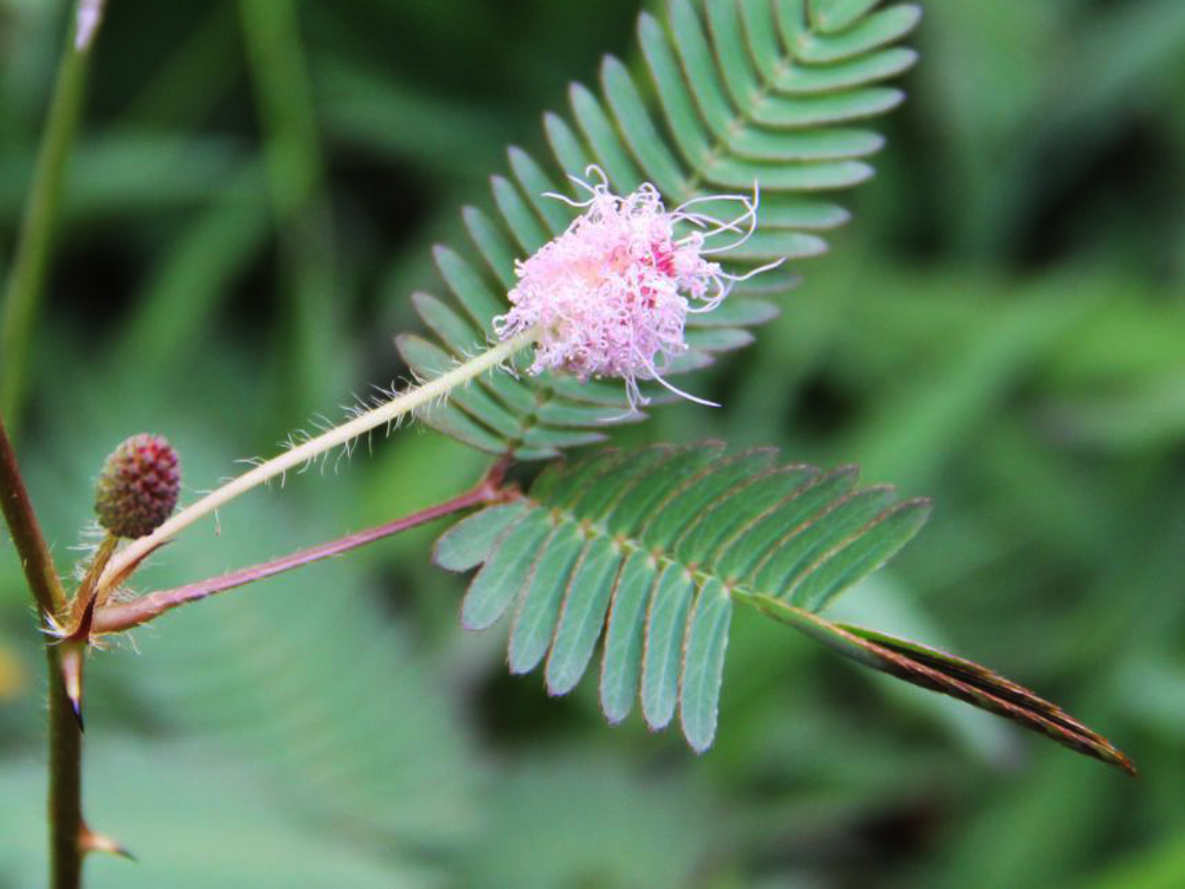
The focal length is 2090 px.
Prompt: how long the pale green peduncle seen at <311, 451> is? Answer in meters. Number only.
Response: 0.035

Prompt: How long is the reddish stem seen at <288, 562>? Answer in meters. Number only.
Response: 0.030

